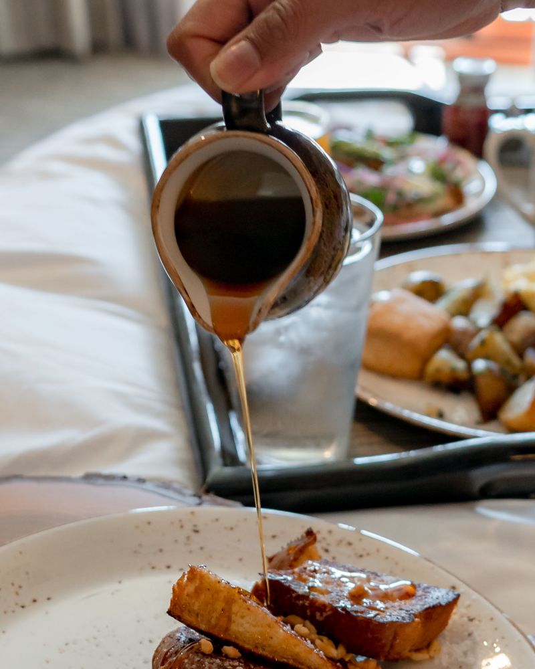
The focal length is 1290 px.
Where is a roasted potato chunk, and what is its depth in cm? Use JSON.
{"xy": [489, 387], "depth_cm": 73.4}
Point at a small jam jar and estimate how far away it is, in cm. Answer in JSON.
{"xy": [469, 105], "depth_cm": 106.6}
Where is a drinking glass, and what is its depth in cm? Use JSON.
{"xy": [313, 361], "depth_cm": 69.0}
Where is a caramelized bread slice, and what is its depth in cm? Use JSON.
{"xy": [360, 606], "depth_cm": 53.7}
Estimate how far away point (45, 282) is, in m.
0.859
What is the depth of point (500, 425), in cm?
72.7
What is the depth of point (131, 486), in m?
0.643
